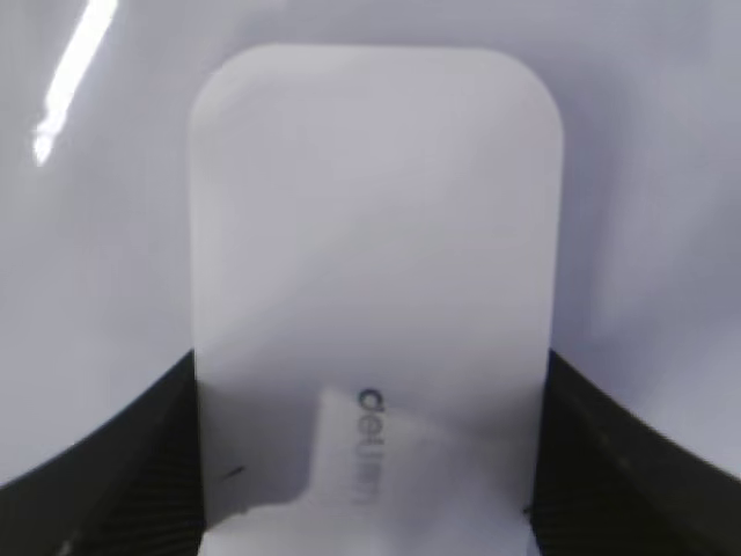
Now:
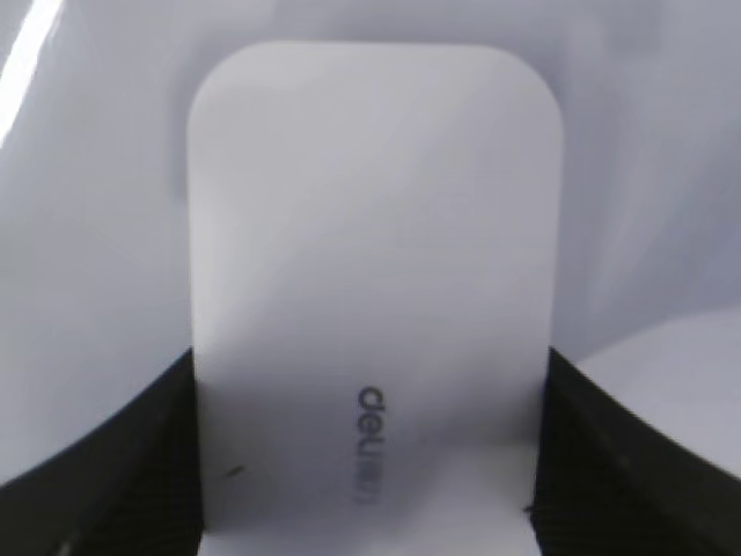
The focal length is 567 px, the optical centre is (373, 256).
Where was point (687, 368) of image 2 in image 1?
out of view
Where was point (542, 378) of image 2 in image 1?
on the gripper
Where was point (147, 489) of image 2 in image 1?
on the gripper
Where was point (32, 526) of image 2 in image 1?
on the gripper
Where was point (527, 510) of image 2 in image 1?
moved
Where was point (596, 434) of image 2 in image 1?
on the gripper
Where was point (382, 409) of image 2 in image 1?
moved
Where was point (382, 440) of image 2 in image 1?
moved
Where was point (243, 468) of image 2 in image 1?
moved
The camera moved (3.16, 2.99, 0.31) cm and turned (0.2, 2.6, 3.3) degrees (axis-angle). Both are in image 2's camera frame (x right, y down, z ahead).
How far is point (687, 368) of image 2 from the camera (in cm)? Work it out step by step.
Same point in image 1: out of view, so can't triangulate
Estimated depth: about 13.0 cm
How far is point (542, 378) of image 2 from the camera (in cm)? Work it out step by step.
Same point in image 1: it moves with the camera, so can't triangulate
Estimated depth: about 9.8 cm
